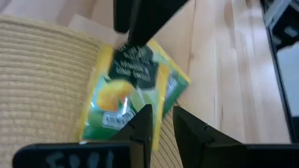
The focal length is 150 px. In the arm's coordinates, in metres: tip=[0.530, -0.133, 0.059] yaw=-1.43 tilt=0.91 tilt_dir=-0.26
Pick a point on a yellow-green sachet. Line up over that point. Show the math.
Yellow-green sachet: at (123, 93)
Spot straight below the gripper: (146, 121)
Offset right in the image ≈ -0.026 m
Offset up in the image ≈ 0.017 m
Image right, in the arm's axes = (cos(yaw), sin(yaw)) = (cos(-1.43), sin(-1.43)) = (0.140, -0.990)
Image up, in the arm's axes = (-sin(yaw), cos(yaw)) = (0.990, 0.140)
Move = offset right · image right + offset up · image up = -0.026 · (0.140, -0.990) + 0.017 · (0.990, 0.140) = (0.013, 0.028) m
New position = tip + move = (0.530, -0.133) + (0.013, 0.028) = (0.543, -0.105) m
Distance to move = √(0.013² + 0.028²) = 0.031 m
Lined up before the move (within 0.02 m)? 0.031 ≥ 0.02, so no
